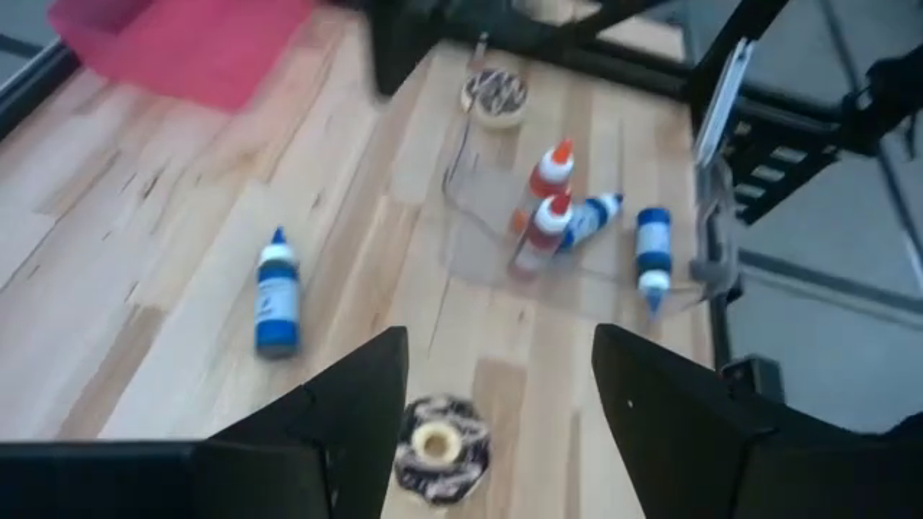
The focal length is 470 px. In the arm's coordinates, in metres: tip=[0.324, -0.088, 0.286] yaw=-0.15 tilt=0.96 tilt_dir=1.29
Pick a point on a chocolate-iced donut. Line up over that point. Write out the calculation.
Chocolate-iced donut: at (443, 440)
Spot straight below the gripper: (413, 503)
Offset right in the image ≈ 0.020 m
Offset up in the image ≈ 0.043 m
Image right, in the arm's axes = (cos(yaw), sin(yaw)) = (cos(-0.15), sin(-0.15)) = (0.989, -0.149)
Image up, in the arm's axes = (-sin(yaw), cos(yaw)) = (0.149, 0.989)
Move = offset right * image right + offset up * image up = 0.020 * (0.989, -0.149) + 0.043 * (0.149, 0.989) = (0.026, 0.040) m
Goal = tip + move = (0.324, -0.088) + (0.026, 0.040) = (0.350, -0.048) m
Distance to move = sqrt(0.026^2 + 0.040^2) = 0.048 m
Lined up before the move (within 0.02 m)? 0.048 >= 0.02, so no
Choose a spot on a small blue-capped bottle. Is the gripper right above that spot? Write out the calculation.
Small blue-capped bottle: at (652, 247)
Spot straight below the gripper: (413, 503)
Offset right in the image ≈ 0.227 m
Offset up in the image ≈ 0.237 m
Image right, in the arm's axes = (cos(yaw), sin(yaw)) = (cos(-0.15), sin(-0.15)) = (0.989, -0.149)
Image up, in the arm's axes = (-sin(yaw), cos(yaw)) = (0.149, 0.989)
Move = offset right * image right + offset up * image up = 0.227 * (0.989, -0.149) + 0.237 * (0.149, 0.989) = (0.260, 0.201) m
Goal = tip + move = (0.324, -0.088) + (0.260, 0.201) = (0.584, 0.113) m
Distance to move = sqrt(0.260^2 + 0.201^2) = 0.329 m
Lined up (within 0.02 m)? 0.329 >= 0.02, so no
